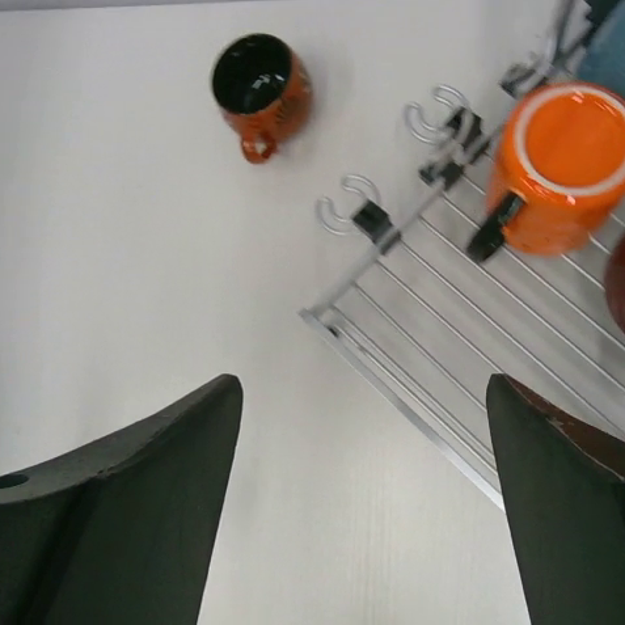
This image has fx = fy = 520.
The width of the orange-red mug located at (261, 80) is 0.08 m.
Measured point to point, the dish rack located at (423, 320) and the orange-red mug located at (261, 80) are 0.26 m apart.
